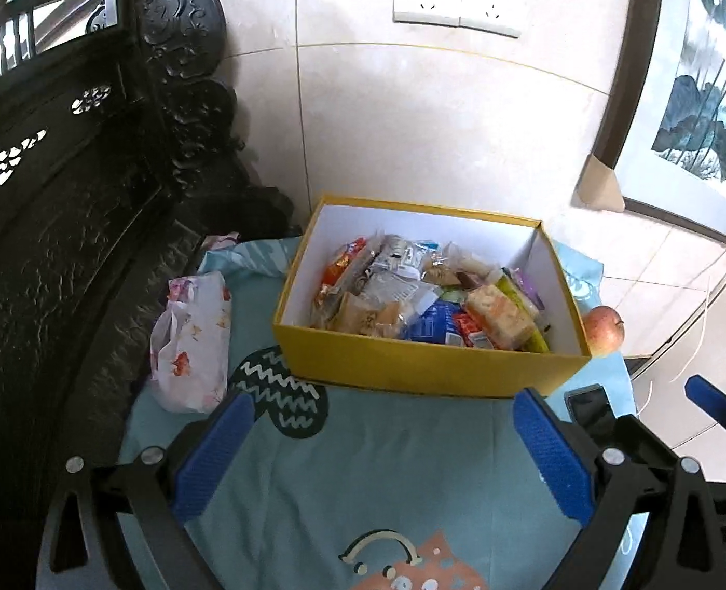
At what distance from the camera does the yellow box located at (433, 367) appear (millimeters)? 303 millimeters.
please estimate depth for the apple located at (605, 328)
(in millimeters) 340 millimeters.
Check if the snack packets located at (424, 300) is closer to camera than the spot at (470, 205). Yes.
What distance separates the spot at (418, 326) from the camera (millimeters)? 352 millimeters.
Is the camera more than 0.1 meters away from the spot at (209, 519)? Yes.
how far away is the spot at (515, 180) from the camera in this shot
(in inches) 18 inches.
